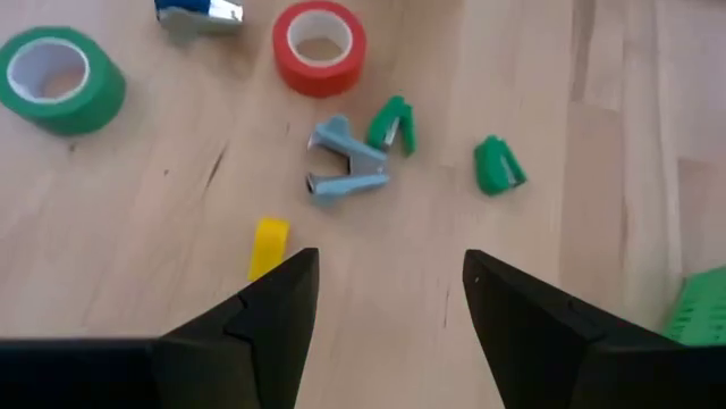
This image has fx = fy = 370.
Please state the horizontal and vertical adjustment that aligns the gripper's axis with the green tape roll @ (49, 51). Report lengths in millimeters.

Left: 200 millimetres, up: 64 millimetres

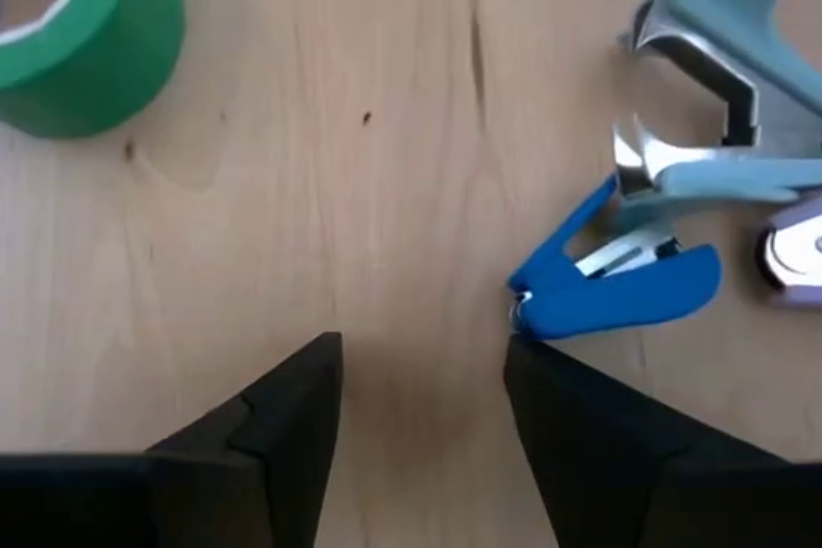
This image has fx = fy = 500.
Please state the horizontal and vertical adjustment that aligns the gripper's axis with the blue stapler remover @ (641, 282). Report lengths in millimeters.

Right: 35 millimetres, up: 23 millimetres

